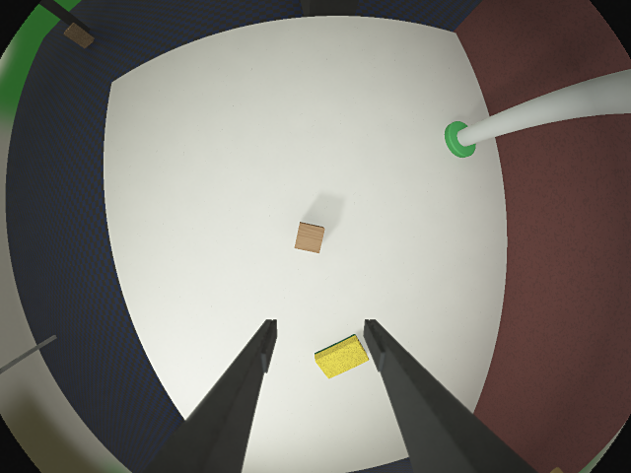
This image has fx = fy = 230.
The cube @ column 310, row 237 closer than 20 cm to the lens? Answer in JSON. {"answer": false}
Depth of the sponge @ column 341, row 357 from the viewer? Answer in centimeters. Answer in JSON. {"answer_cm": 44.5}
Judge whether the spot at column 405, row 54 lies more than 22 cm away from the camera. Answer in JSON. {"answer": true}
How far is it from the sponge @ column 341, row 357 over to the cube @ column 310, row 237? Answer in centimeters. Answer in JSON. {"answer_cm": 27.6}
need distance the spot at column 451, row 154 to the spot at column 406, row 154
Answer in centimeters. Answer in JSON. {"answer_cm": 12.4}
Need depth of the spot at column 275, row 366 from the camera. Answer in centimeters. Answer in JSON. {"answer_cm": 47.4}
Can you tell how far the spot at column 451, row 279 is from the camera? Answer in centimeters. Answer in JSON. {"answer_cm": 47.3}
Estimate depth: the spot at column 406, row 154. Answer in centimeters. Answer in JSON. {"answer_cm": 43.4}
